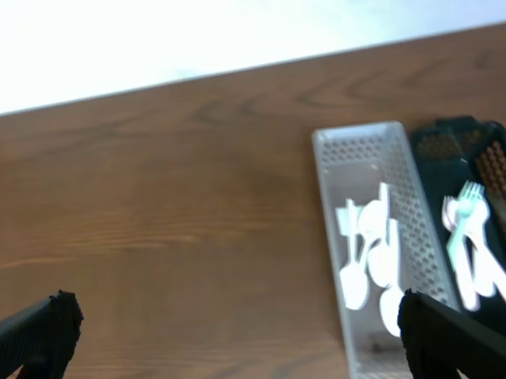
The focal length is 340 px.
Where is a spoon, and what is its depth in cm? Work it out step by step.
Pixel: (388, 311)
Endpoints: (388, 330), (397, 224)
Size in the image = √((397 - 388)² + (330 - 224)²) = 106 px
True size ≈ 15.4 cm
Distance = focal length × true size / size in the image = 340 × 15.4 / 106 = 49.4 cm
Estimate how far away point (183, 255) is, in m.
0.551
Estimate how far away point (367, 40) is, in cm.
67.7
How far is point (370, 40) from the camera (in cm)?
67.7
